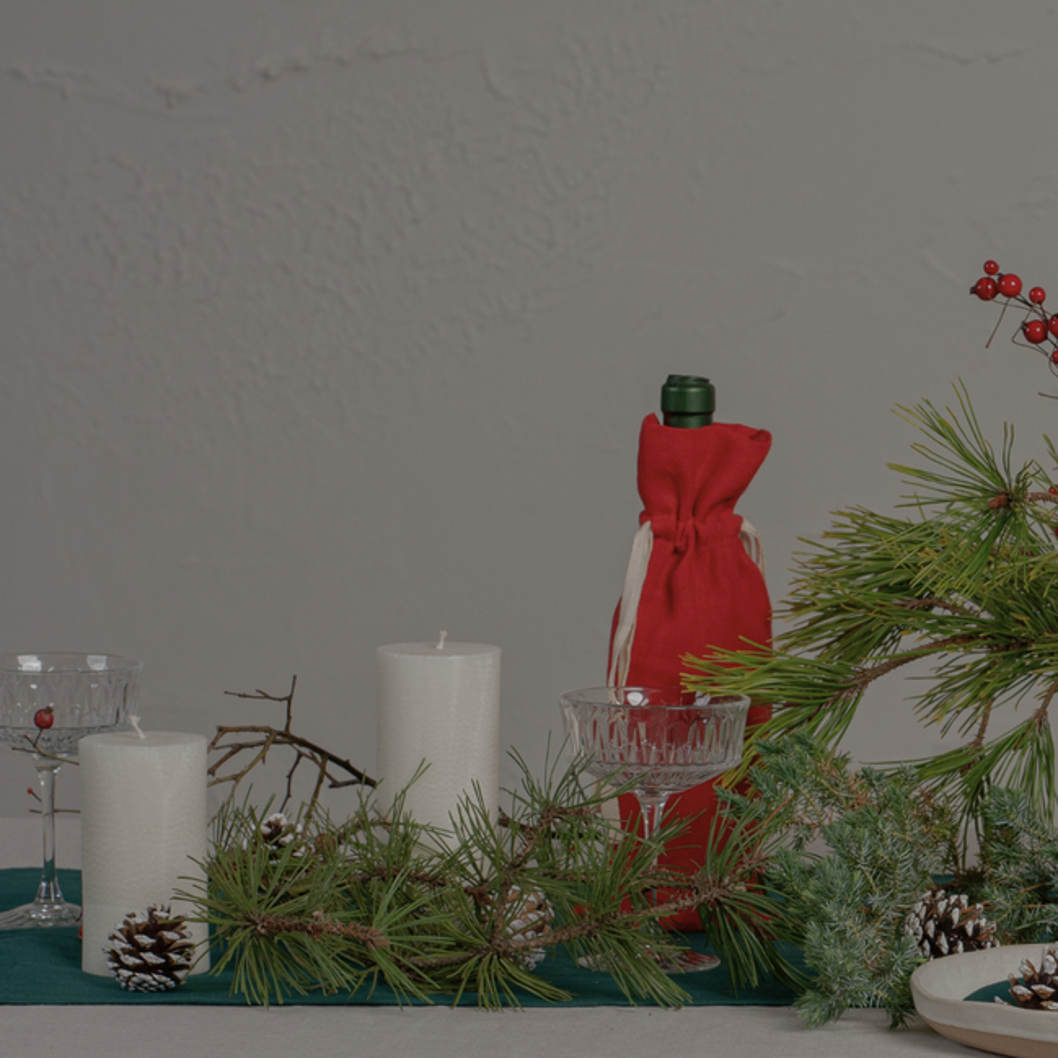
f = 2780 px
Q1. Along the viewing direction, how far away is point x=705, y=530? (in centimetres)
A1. 174

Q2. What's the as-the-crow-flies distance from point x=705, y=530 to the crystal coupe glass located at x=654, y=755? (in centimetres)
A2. 18

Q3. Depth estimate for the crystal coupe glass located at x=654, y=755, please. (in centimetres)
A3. 162

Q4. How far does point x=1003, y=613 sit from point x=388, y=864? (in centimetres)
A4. 39

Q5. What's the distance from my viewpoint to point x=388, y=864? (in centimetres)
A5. 156

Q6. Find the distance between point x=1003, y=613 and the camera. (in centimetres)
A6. 167

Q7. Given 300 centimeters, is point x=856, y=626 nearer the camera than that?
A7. Yes

